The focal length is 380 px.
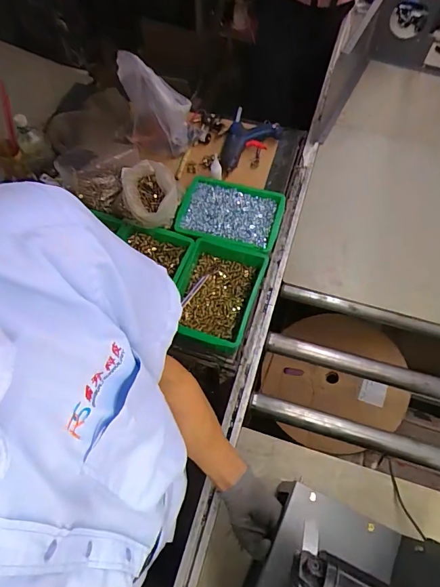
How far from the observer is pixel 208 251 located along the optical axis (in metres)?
0.929

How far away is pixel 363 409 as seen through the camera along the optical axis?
1013 millimetres

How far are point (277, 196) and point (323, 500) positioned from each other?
2.214 ft

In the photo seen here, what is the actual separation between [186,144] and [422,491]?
987 mm

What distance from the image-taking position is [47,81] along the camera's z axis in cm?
124.5

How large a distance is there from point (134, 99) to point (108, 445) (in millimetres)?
927

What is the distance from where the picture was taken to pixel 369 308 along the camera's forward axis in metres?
0.927

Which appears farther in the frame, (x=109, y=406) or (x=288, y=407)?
(x=288, y=407)

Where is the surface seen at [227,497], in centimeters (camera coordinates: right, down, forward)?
(1.1, 32.0, 60.1)

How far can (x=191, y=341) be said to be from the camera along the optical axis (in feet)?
2.719

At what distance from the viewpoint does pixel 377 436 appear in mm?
814

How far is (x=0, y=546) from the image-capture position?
0.221 m

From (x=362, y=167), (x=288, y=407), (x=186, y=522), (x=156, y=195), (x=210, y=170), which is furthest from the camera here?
(x=362, y=167)

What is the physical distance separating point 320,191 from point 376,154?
0.196m

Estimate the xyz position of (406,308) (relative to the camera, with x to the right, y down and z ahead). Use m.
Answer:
(0.512, 0.042, 1.054)

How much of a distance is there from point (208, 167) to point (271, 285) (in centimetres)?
39.0

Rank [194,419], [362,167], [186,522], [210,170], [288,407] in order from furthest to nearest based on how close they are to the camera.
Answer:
[362,167], [210,170], [288,407], [186,522], [194,419]

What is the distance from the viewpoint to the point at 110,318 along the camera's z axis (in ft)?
1.012

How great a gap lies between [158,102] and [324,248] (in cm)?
63.5

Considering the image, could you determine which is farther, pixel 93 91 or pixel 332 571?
pixel 93 91

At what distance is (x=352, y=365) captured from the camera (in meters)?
0.889

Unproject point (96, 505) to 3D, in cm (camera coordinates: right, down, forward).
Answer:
(-10.3, 17.7, 32.2)

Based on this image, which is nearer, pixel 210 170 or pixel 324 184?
pixel 210 170
